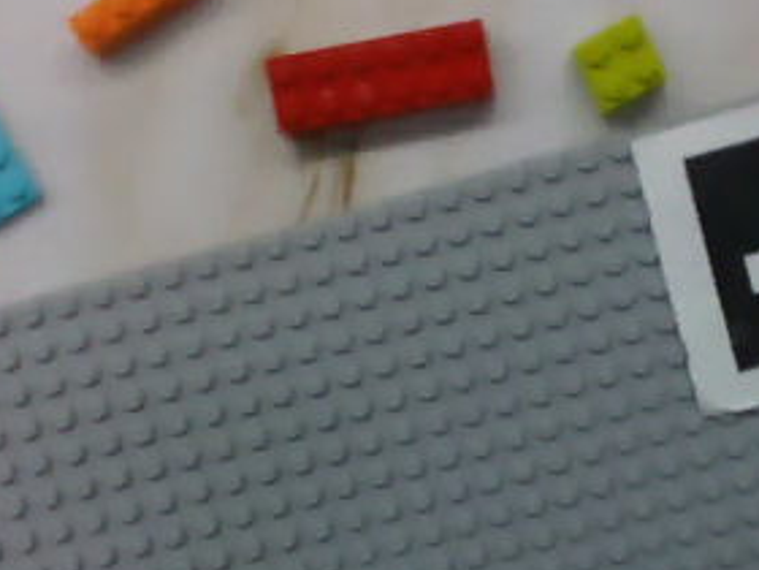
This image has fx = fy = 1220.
> Would the grey studded baseplate have to move leftward in the image to sit directly above or below the yellow Lego brick at (x=616, y=55)?
A: no
B: yes
A
> Pulling the yellow Lego brick at (x=616, y=55) to centre it in the picture: is the trailing edge its left or right side?
A: right
B: left
A
> Suppose the image is mirrored top-to-bottom; is the yellow Lego brick at (x=616, y=55) then positioned lower in it than the grey studded baseplate?
A: no
B: yes
B
